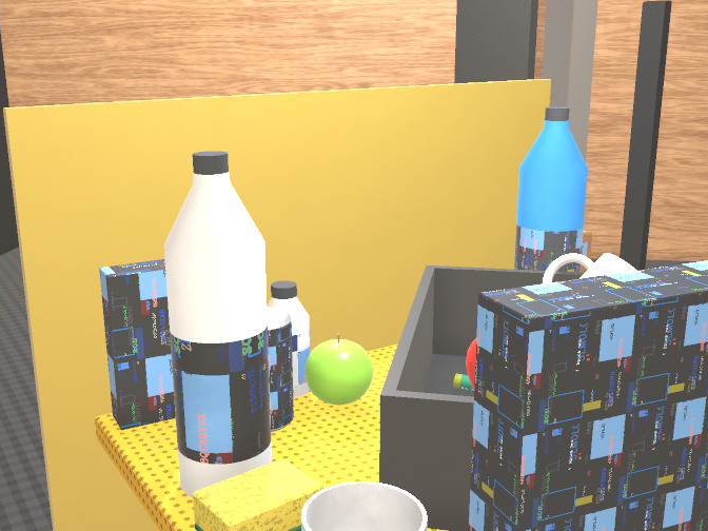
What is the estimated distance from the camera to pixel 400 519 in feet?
1.856

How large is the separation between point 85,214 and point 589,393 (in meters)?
0.836

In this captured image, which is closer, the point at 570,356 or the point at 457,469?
the point at 570,356

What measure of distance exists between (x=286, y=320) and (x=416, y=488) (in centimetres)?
23.8

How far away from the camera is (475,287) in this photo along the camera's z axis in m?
1.031

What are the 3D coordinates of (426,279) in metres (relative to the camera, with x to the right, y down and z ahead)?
(0.087, 0.017, 0.985)

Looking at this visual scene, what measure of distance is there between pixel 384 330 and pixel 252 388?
754 millimetres

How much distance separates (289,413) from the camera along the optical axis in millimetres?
866

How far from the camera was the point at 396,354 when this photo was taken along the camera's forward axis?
754 millimetres

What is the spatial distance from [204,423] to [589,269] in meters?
0.422

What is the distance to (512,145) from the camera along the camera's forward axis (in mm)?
1517

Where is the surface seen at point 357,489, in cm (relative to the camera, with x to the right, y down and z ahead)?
(0.2, 15.8, 57.1)

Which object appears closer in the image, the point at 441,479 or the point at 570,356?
the point at 570,356

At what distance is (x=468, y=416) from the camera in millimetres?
660

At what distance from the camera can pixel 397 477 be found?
686mm

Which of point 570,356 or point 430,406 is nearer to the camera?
point 570,356

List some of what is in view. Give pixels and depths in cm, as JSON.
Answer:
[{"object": "box", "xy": [138, 342], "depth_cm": 84.5}, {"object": "sponge", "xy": [256, 499], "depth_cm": 66.7}, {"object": "bottle", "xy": [551, 197], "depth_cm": 106.2}]

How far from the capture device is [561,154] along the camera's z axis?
105.7 cm
